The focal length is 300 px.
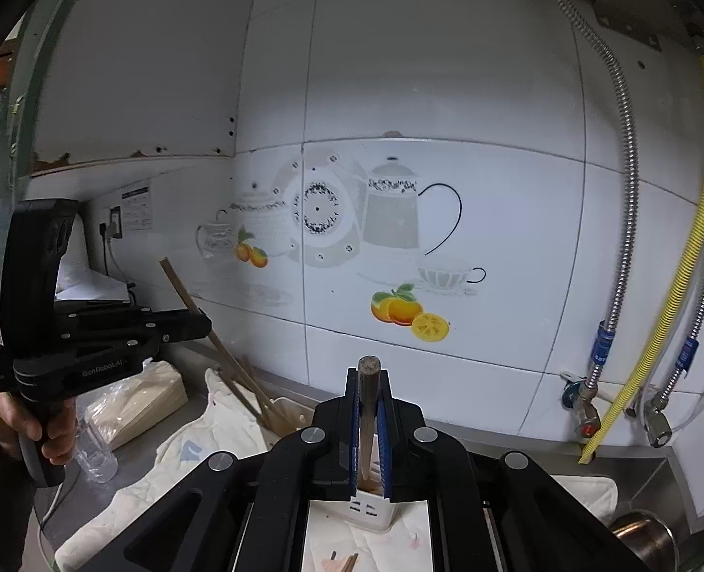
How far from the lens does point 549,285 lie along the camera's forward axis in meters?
0.271

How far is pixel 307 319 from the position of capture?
417mm

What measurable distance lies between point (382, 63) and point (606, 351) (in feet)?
1.338

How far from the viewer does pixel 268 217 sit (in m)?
0.396

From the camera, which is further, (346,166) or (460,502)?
(346,166)

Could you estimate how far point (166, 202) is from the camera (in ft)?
1.606

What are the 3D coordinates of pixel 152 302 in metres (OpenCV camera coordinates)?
(-0.492, 0.033, 0.612)

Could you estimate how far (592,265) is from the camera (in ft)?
0.795

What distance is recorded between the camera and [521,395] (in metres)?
0.316

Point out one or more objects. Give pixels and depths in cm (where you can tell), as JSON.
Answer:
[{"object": "holder", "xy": [371, 508], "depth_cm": 28.2}, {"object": "cloth", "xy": [378, 563]}]

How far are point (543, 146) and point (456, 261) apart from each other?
164 mm

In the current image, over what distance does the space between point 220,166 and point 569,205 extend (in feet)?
1.558

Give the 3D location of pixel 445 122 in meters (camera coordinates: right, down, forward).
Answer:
(0.097, -0.177, 0.271)

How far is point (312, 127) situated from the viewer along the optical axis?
1.091 ft

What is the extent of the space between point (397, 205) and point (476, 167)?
98 mm

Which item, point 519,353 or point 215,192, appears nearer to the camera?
point 519,353

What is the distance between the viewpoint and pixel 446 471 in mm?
61

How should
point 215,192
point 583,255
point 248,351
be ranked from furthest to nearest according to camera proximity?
point 248,351 → point 215,192 → point 583,255
